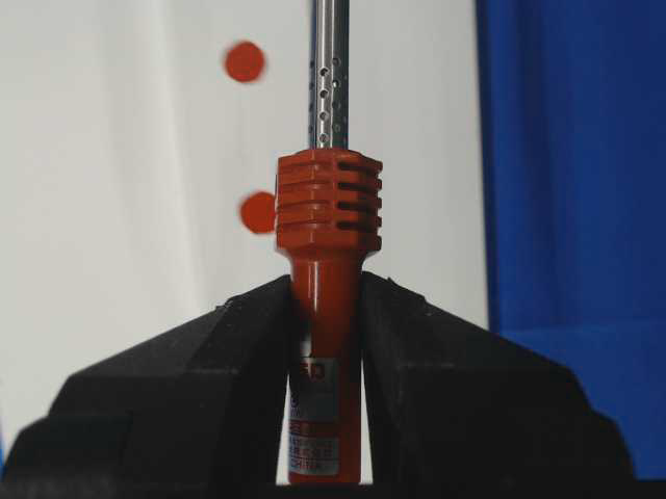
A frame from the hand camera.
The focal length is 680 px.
(1) From the camera's point of view, is pixel (267,68) more than 600 mm away?
Solution: No.
(2) So how far away from us is pixel (99,224) in this picture? Reply in plain English.
Solution: Seen from the camera, pixel (99,224) lies at a depth of 302 mm.
(3) what is distance of pixel (191,303) to the camera
Reply in plain English.
Solution: The range from the camera to pixel (191,303) is 311 mm.
(4) In this picture, how far from the camera is pixel (59,185)? Reply in plain English.
Solution: The camera is separated from pixel (59,185) by 298 mm.
(5) dist pixel (267,68) to pixel (459,150)? Reply in plain English.
Solution: The real-world distance between pixel (267,68) and pixel (459,150) is approximately 95 mm.
